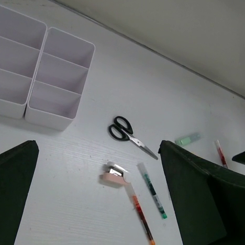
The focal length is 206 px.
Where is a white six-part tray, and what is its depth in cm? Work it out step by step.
Location: (49, 115)
Opposite edges: (17, 118), (44, 23)
Apparent size = sqrt((44 - 17)**2 + (118 - 23)**2) = 99 px
True size ~ 19.0 cm
Distance = focal length * true size / apparent size = 206 * 19.0 / 99 = 39.5 cm
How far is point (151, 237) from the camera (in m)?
0.45
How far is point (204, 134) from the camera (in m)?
0.67
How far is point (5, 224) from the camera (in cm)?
10.3
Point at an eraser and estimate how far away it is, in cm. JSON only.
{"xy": [113, 176], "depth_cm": 44.5}
